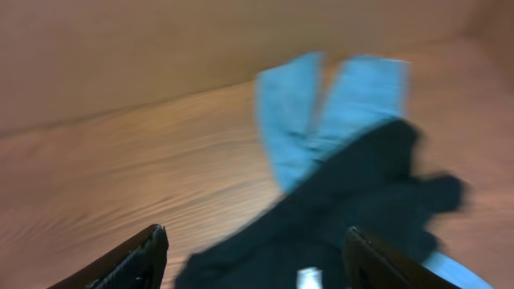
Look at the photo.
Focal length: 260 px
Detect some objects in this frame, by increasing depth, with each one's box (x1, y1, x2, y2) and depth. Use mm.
1. black cloth: [175, 120, 463, 289]; 475 mm
2. light blue cloth: [256, 52, 492, 289]; 585 mm

